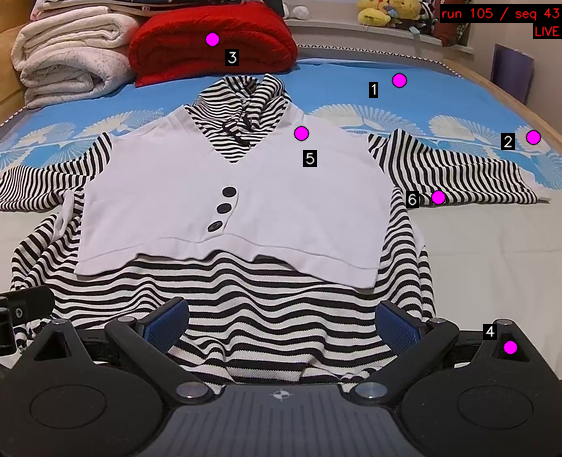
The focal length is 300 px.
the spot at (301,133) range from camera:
57.6 centimetres
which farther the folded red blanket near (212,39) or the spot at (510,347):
The folded red blanket near (212,39)
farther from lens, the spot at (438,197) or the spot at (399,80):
The spot at (399,80)
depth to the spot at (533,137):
63.5 centimetres
